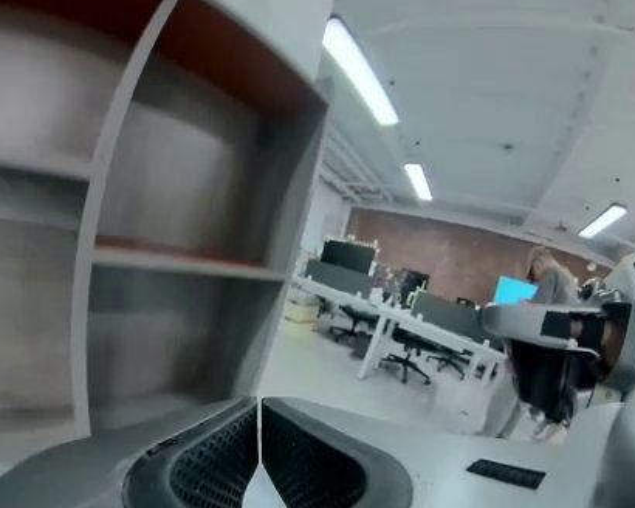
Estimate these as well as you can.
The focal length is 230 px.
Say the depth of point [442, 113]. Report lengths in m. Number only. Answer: 2.392
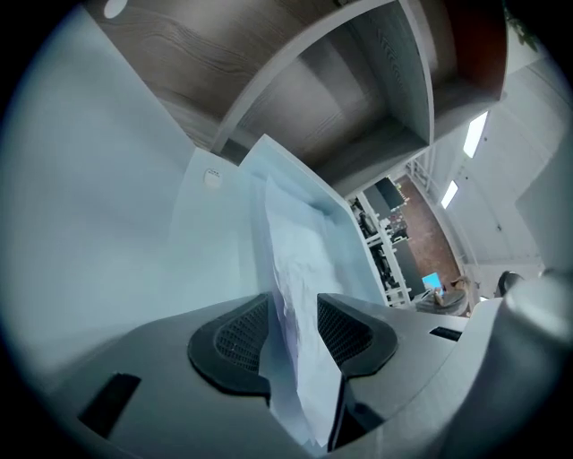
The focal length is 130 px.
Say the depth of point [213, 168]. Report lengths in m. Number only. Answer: 0.129
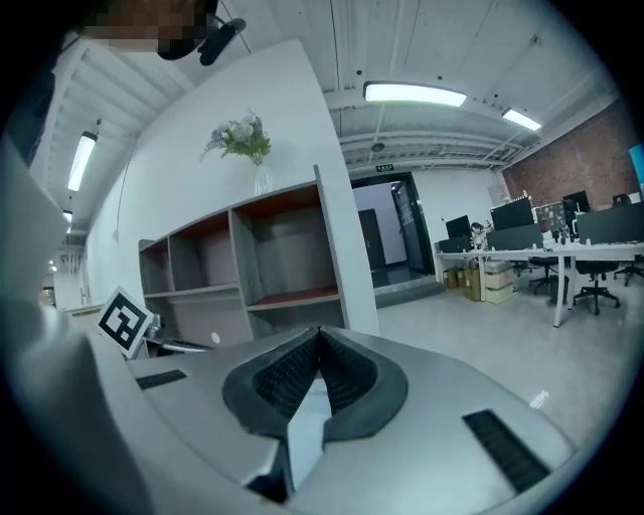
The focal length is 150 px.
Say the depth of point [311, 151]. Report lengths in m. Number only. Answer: 0.478
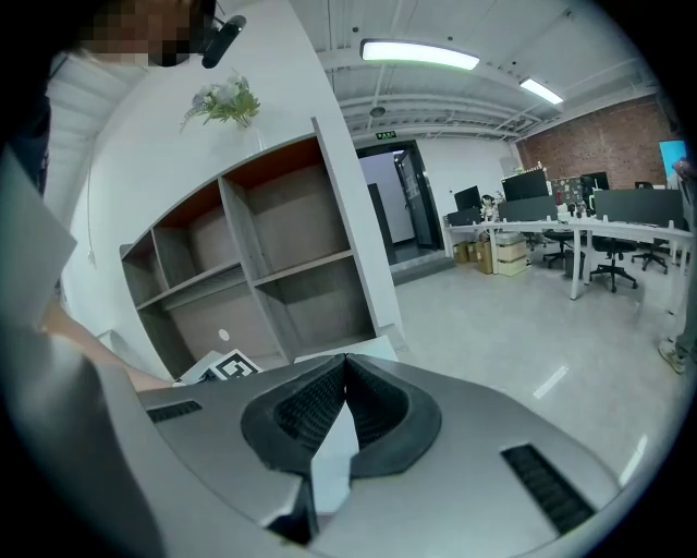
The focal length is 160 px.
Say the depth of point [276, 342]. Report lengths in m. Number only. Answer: 0.387
